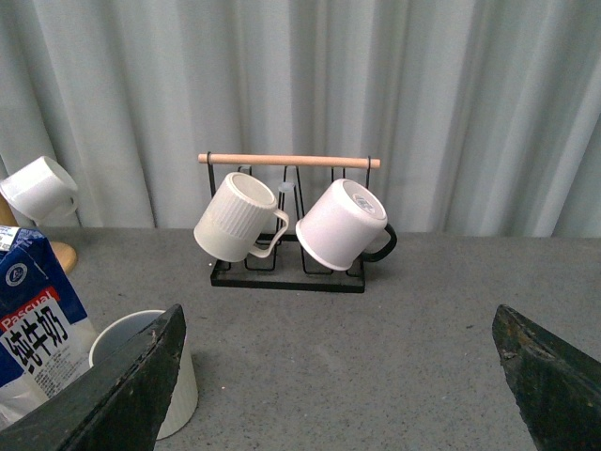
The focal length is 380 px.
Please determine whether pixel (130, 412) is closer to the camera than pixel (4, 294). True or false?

True.

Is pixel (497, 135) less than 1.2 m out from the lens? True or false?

True.

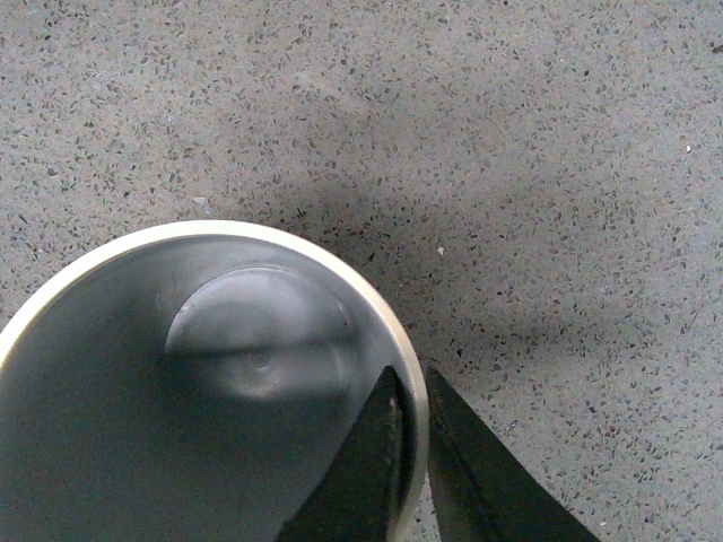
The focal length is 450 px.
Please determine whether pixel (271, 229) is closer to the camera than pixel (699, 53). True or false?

True.

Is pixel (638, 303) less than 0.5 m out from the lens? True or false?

True.

